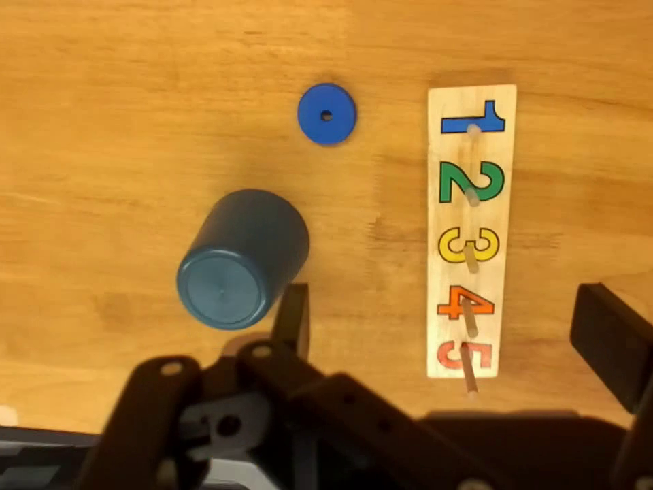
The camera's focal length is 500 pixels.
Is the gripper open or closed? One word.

Open

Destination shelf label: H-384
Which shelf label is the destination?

The destination shelf label is H-384.

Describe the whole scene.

A dark gripper reaches over a wooden table from the bottom of the view. On the table are a blue-grey upturned cup, a blue disk with a hole in it, and a light wooden board with colourful numbers and upright pegs. Part of a dark object with some silver shows at the lower left.

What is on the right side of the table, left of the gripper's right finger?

A wooden number board with pegs

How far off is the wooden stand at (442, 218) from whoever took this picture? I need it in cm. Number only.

34.1

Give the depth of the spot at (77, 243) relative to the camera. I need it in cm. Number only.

39.1

